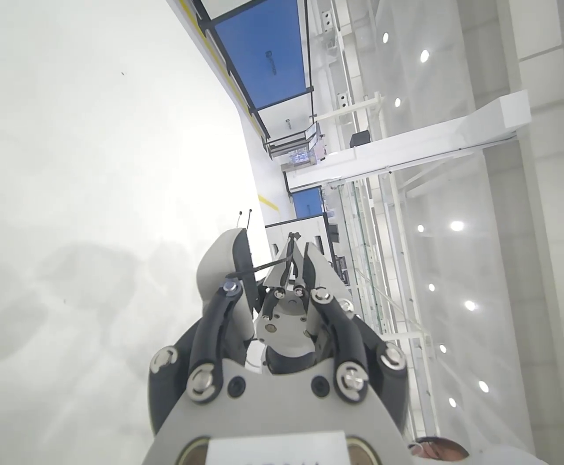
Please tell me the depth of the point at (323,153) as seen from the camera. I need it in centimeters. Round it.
335 centimeters

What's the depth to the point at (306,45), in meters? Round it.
1.89 meters

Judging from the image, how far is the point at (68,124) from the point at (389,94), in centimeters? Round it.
516 centimeters

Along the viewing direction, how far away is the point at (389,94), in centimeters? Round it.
384 centimeters

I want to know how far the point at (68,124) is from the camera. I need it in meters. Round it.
0.15 meters

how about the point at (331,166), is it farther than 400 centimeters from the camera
No

